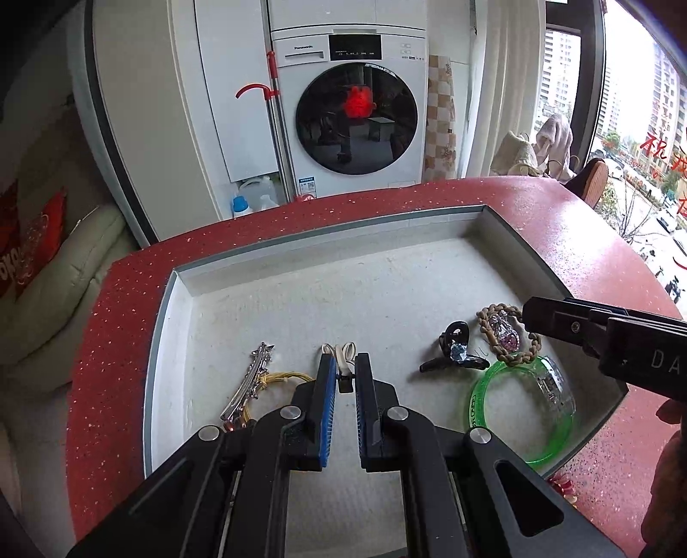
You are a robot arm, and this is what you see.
depth of the spot at pixel 246,348
Answer:
The spot at pixel 246,348 has a depth from the camera of 17.3 centimeters.
How far away does the washing machine at 356,107 sit from the point where this was shot?
Answer:
The scene depth at the washing machine at 356,107 is 83.7 centimeters.
I want to know how far the pink crystal brooch at 505,335 is from the camera.
Answer:
The estimated depth of the pink crystal brooch at 505,335 from the camera is 15.4 centimeters.
Tell me the distance from the viewpoint to the silver hair clip at 251,381.
Answer:
The estimated depth of the silver hair clip at 251,381 from the camera is 14.7 centimeters.
Depth of the grey tray at 326,266 from the viewer?
Answer:
The depth of the grey tray at 326,266 is 21.9 centimeters.
